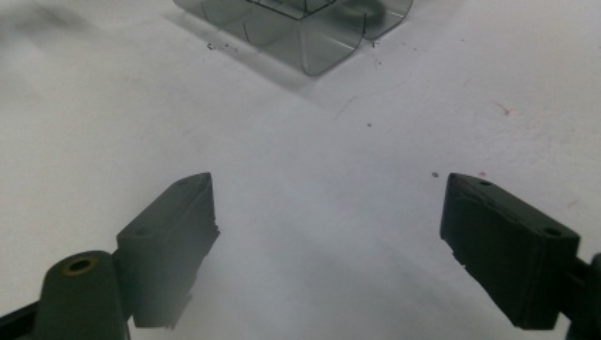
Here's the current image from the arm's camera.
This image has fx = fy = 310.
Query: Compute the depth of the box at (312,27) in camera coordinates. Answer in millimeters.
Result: 178 millimeters
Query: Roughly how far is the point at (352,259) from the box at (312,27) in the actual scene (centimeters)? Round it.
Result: 13 centimeters
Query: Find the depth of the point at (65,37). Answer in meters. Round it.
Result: 0.29 meters
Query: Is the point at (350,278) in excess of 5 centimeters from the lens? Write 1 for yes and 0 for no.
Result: 1
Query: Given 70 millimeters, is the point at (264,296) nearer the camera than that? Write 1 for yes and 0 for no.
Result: 0
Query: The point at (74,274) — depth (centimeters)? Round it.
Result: 6 centimeters
